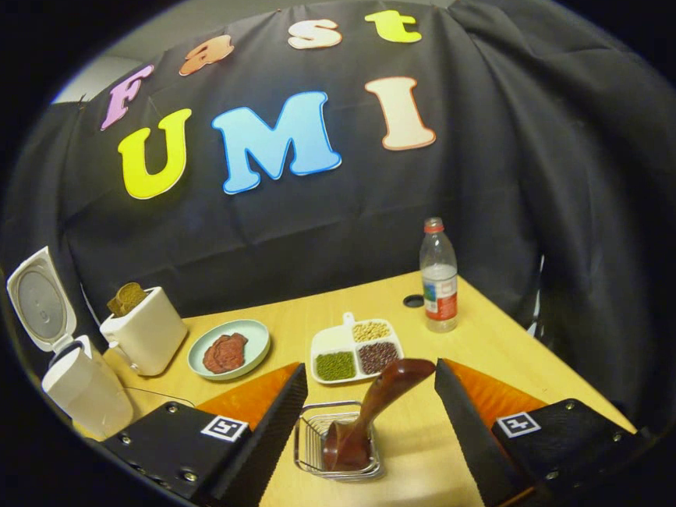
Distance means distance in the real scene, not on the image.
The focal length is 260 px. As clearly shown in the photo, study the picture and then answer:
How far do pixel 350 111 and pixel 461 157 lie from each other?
0.36 metres

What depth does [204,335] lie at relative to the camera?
0.53m

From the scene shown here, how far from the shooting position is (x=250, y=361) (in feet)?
1.36

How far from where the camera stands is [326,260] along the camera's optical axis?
0.76 metres

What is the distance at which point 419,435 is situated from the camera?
0.22m

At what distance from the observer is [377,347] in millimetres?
403

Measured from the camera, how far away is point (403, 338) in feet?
1.39

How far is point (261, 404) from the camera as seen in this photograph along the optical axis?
0.09 metres

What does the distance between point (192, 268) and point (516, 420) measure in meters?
0.90

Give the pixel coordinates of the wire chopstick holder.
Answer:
[313, 446]

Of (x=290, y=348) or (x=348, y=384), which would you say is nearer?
(x=348, y=384)

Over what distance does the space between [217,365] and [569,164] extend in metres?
0.97

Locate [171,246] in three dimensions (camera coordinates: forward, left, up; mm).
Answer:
(725, 574, 33)

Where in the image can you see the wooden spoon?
[379, 404]

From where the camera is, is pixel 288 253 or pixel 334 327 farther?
pixel 288 253

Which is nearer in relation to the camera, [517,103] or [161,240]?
[517,103]

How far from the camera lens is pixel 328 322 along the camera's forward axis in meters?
0.54

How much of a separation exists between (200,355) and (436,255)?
0.55 metres

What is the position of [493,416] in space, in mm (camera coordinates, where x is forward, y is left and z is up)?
(65, -59, -74)
